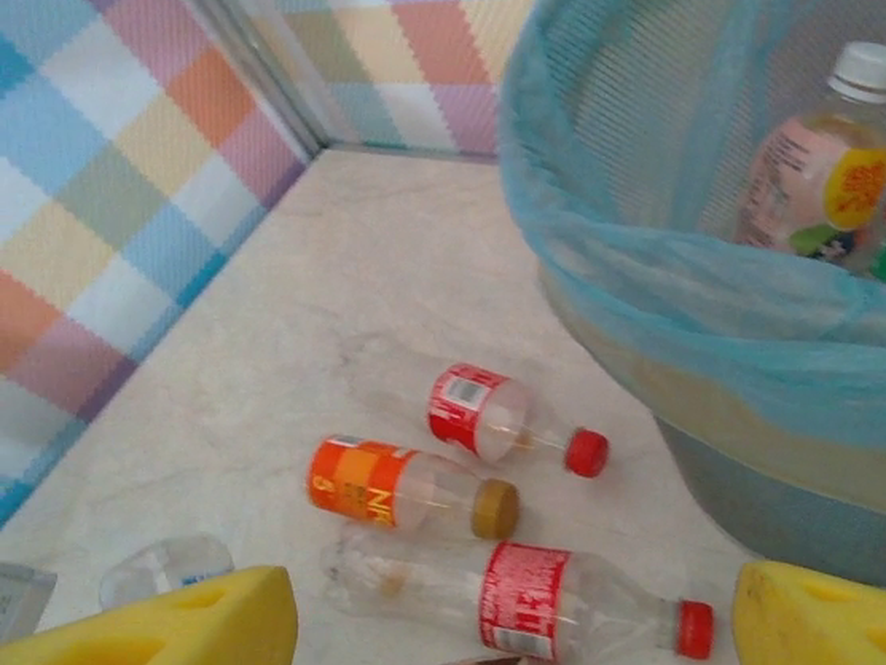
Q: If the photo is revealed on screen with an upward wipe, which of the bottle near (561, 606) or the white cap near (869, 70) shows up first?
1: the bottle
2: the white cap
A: 1
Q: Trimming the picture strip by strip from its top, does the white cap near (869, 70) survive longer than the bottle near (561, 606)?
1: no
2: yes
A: 1
